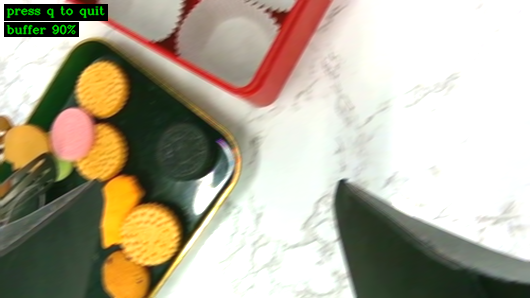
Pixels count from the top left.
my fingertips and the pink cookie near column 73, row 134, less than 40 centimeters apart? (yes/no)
yes
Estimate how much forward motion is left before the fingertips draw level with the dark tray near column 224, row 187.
approximately 9.5 centimeters
